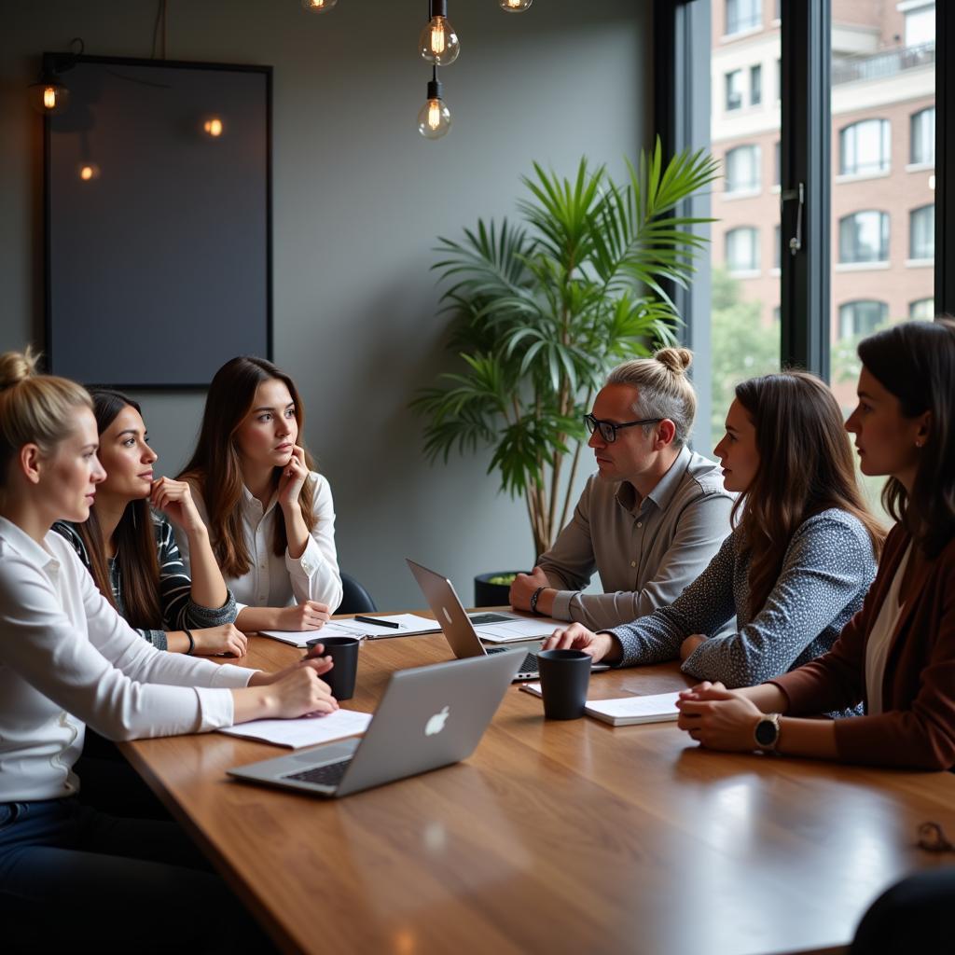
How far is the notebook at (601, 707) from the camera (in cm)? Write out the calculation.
Opposite edges: (521, 689), (678, 698)
Real size across the line of sight ~ 24.9 cm
Size in the image = sqrt((678 - 521)**2 + (698 - 689)**2) = 157 px
Focal length ~ 1170 px
Depth = focal length * real size / size in the image = 1170 * 24.9 / 157 = 185.6 cm
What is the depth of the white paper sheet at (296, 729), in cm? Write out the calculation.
Opposite edges: (229, 735), (371, 714)
Real size across the line of sight ~ 21.5 cm
Size in the image = sqrt((371 - 229)**2 + (735 - 714)**2) = 144 px
Depth = focal length * real size / size in the image = 1170 * 21.5 / 144 = 174.7 cm
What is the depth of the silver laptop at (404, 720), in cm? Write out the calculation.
Opposite edges: (228, 774), (507, 689)
Real size across the line of sight ~ 37.2 cm
Size in the image = sqrt((507 - 228)**2 + (774 - 689)**2) = 292 px
Depth = focal length * real size / size in the image = 1170 * 37.2 / 292 = 149.1 cm
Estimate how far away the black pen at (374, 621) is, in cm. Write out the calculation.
Opposite edges: (354, 616), (400, 625)
Real size across the line of sight ~ 10.7 cm
Size in the image = sqrt((400 - 354)**2 + (625 - 616)**2) = 47 px
Depth = focal length * real size / size in the image = 1170 * 10.7 / 47 = 266.4 cm
